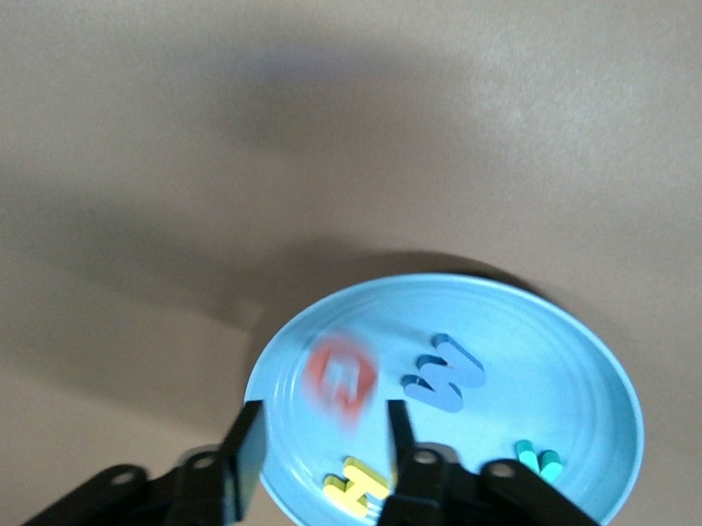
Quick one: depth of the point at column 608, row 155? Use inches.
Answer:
Close to 6.9 in.
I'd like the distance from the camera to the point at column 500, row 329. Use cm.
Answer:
About 20.5 cm.
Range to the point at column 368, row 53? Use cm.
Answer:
Depth: 17.4 cm.
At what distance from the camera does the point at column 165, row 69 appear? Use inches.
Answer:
7.4 in from the camera.
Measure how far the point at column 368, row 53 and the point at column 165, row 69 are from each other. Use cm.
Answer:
Roughly 9.1 cm.
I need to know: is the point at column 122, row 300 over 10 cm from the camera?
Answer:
Yes.
